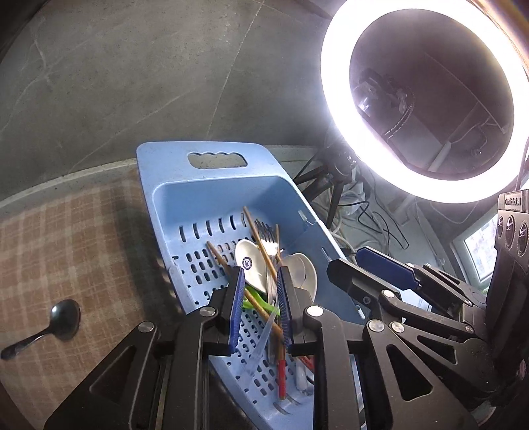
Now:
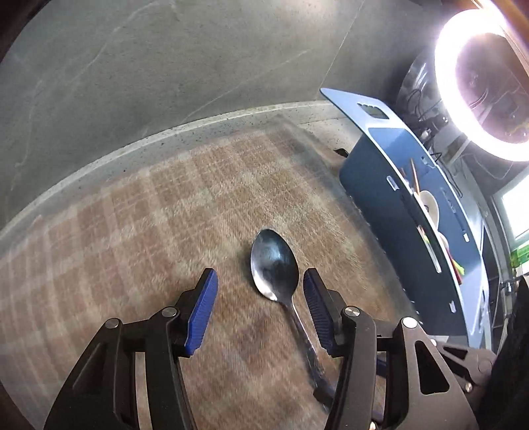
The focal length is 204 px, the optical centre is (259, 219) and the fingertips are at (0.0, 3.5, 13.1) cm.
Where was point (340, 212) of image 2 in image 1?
[124, 274]
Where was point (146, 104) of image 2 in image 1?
[41, 156]
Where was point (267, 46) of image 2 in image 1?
[128, 99]
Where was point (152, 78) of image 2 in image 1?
[42, 137]
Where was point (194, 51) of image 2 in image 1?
[65, 114]
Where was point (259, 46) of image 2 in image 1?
[120, 100]
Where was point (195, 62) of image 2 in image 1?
[67, 123]
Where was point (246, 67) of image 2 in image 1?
[112, 122]
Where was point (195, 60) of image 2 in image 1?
[67, 121]
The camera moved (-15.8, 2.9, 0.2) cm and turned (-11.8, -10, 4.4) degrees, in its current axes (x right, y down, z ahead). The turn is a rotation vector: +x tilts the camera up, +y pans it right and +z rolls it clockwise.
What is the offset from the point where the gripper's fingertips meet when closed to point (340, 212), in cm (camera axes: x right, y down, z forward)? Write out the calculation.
Same point in image 1: (124, 274)
Lens distortion: too large to triangulate
Estimated depth ≈ 17.1 cm
Right of the camera ≈ 7.2 cm
Down from the camera ≈ -0.7 cm
From the fingertips = (right, down, depth) - fingertips = (7.2, -0.7, 17.1) - (0.0, 3.5, 13.1) = (7.2, -4.2, 4.0) cm
Would closing now pinch that exact spot? no
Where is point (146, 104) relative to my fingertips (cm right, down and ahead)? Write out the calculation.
Same point in image 1: (41, 156)
Lens distortion: too large to triangulate
Estimated depth ≈ 17.0 cm
Right of the camera ≈ -12.4 cm
Down from the camera ≈ -12.6 cm
From the fingertips = (right, down, depth) - fingertips = (-12.4, -12.6, 17.0) - (0.0, 3.5, 13.1) = (-12.4, -16.1, 3.9) cm
Would closing now pinch that exact spot? no
